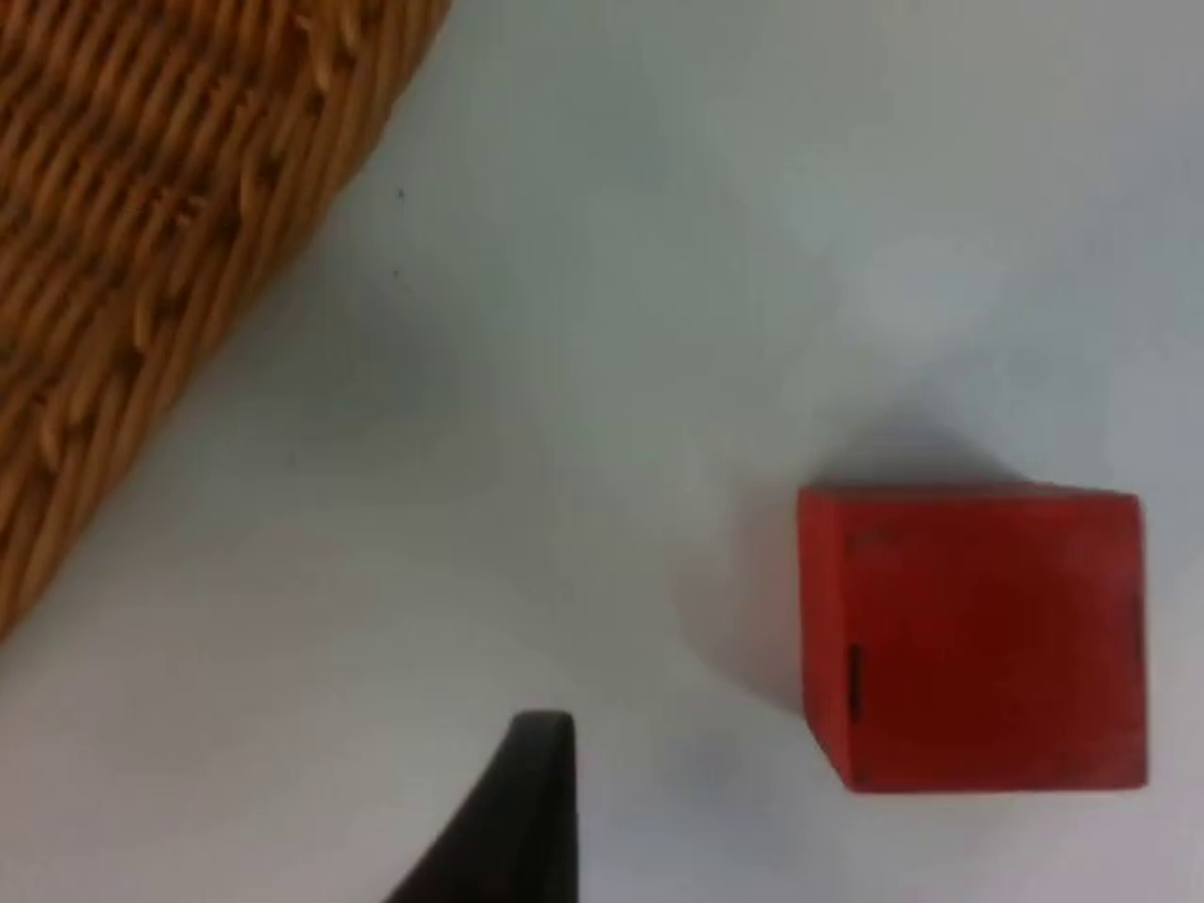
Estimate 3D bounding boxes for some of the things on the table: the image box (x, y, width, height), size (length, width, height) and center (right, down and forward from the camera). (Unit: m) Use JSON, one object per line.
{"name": "red cube", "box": [798, 485, 350, 307], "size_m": [0.049, 0.048, 0.048], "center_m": [0.062, 0.030, 0.208]}

